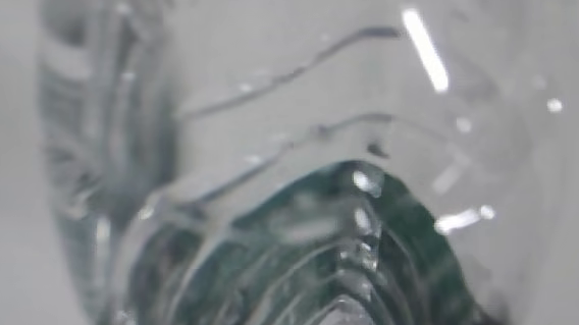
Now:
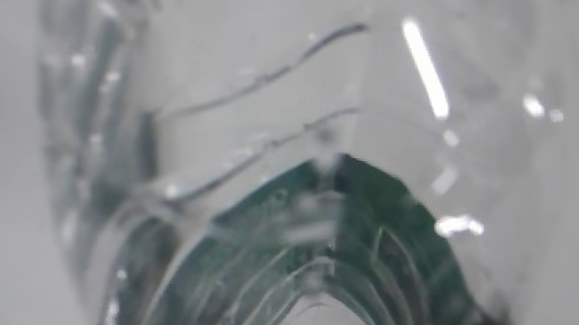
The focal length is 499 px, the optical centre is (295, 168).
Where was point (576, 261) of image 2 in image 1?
out of view
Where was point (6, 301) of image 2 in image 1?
[65, 306]
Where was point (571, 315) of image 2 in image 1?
out of view
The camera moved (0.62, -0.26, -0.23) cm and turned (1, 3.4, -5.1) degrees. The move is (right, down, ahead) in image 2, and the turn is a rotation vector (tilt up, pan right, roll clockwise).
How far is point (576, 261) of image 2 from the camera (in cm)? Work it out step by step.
In image 1: out of view, so can't triangulate
Estimated depth ≈ 32.2 cm
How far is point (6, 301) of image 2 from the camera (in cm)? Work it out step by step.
In image 1: (65, 306)
Lens distortion: small
Without the rotation = (65, 306) rotated by (-1, -3.4, 5.1) degrees = (15, 297)
Disparity in x = 15 − 6 = 9 px, too small to triangulate
Estimated depth ≈ 33.3 cm
